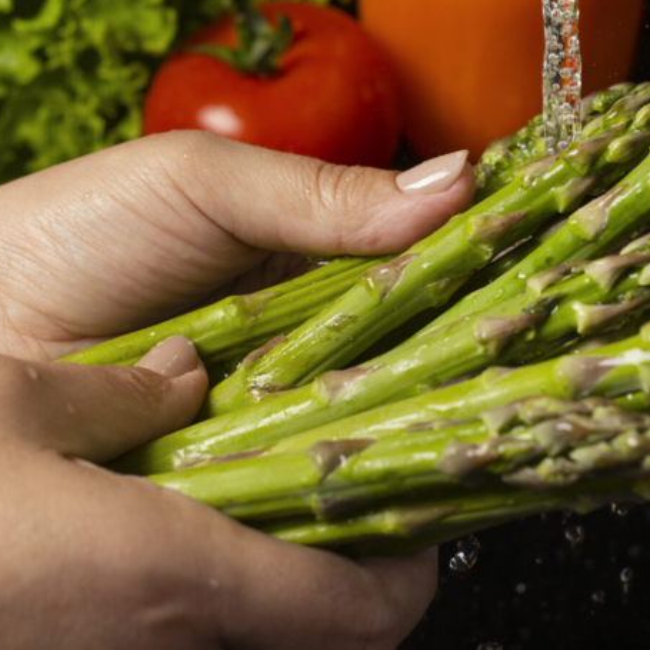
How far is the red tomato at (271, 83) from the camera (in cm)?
93.7
